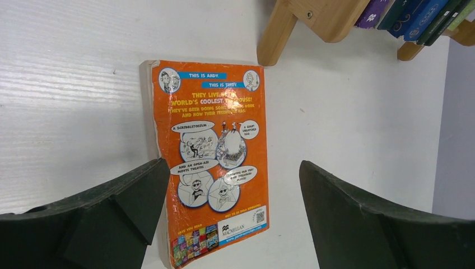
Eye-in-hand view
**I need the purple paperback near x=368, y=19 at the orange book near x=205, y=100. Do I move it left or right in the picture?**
Left.

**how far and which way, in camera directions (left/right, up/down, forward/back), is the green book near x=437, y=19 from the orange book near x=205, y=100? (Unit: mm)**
219mm right, 74mm up and 10mm back.

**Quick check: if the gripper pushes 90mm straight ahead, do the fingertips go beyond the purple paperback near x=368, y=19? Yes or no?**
No.

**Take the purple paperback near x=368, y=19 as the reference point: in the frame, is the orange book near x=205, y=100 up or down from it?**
Down.

